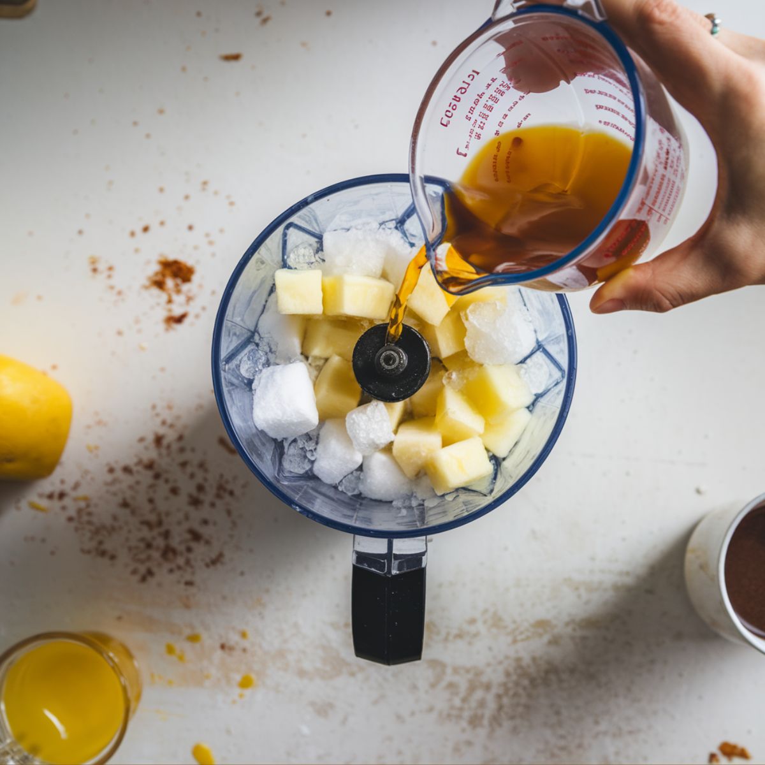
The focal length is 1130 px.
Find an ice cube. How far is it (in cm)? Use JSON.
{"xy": [500, 331], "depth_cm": 49.3}
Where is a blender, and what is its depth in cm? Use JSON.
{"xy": [361, 514], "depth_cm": 51.4}
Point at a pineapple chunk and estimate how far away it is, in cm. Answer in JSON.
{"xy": [356, 296], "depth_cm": 49.4}
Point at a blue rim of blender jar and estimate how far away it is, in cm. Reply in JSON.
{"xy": [306, 509], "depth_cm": 50.1}
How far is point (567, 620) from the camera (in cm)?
58.3
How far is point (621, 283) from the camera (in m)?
0.47
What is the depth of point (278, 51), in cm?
58.3
